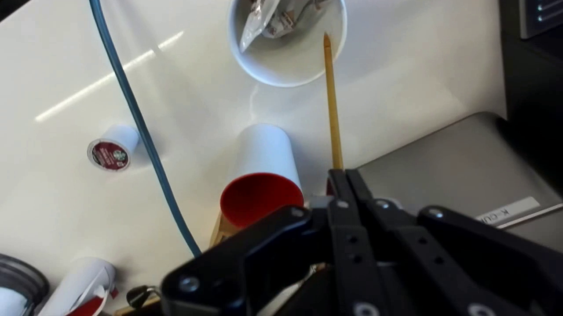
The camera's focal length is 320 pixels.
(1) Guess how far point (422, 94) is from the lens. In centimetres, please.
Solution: 40.0
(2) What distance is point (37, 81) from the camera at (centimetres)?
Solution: 37.0
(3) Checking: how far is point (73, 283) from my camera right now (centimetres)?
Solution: 52.2
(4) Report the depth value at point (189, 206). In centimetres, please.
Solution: 49.7
